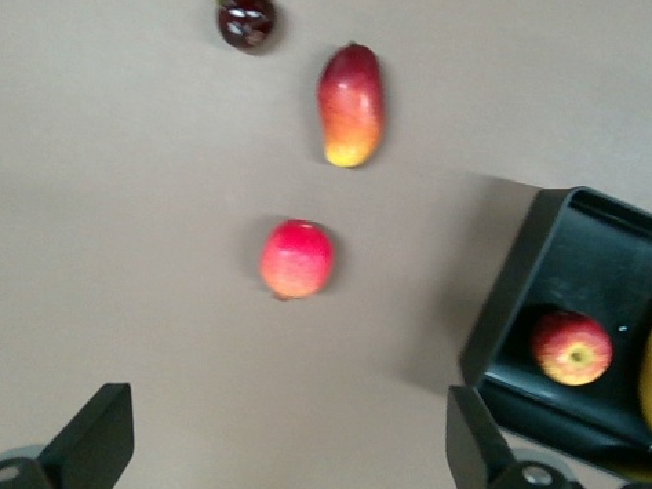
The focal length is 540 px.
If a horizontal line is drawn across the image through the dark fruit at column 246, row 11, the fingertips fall below it.
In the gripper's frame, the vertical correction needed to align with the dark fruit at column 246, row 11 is 22.5 cm up.
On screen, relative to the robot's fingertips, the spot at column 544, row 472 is lower.
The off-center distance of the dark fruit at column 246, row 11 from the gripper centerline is 6.5 cm to the left.
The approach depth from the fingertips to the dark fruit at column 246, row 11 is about 37.6 cm.
